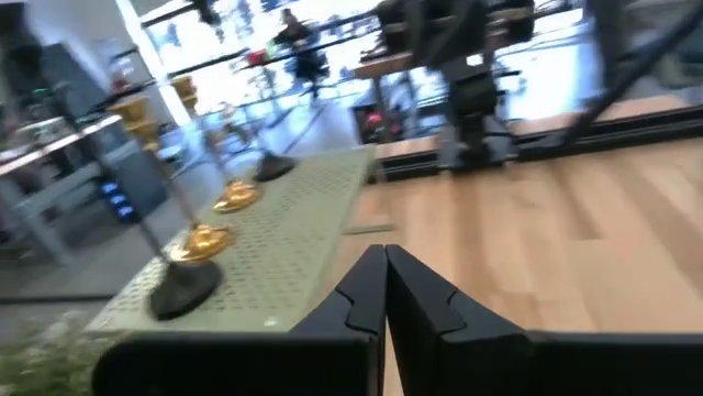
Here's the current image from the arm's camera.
Input: Let me know the depth of the spot at <291, 255>. Measure in cm. Leave out the unit.
Output: 33.2
Input: Which has the larger distance to the camera, the spot at <624, 330> or the spot at <70, 179>?
Output: spot at <70, 179>
Input: how far away is the spot at <24, 372> from the camera in this shot
Measure in cm. Leave out the unit.
Output: 22.3
Input: What's the distance from my viewpoint to the spot at <245, 130>, in cm? Leave out the unit.
Output: 382.3
Input: How far from the camera would you say the spot at <65, 155> is, in cm? Leave out the unit.
Output: 304.2
Input: What is the Euclidean distance between the spot at <291, 255> and the spot at <624, 330>, in cm? Leave out the unit.
Output: 31.9
Input: camera to the spot at <606, 290> distance pls
Measure in cm. Leave out the unit.
Output: 37.0
Input: dist the spot at <65, 155> to the spot at <24, 372>, in cm? Leave out the unit.
Output: 366.7
